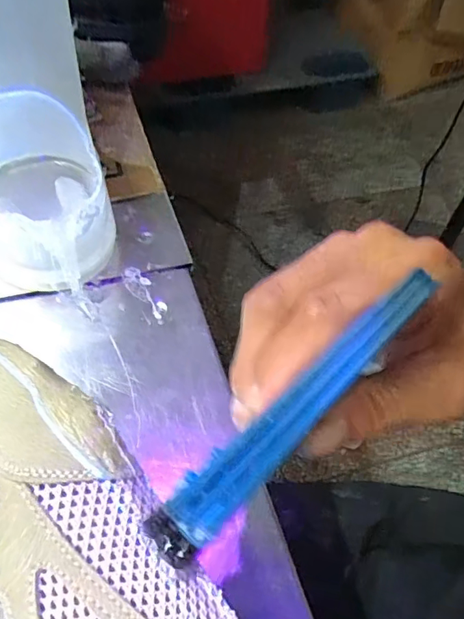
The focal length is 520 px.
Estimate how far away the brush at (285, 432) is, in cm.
17.6
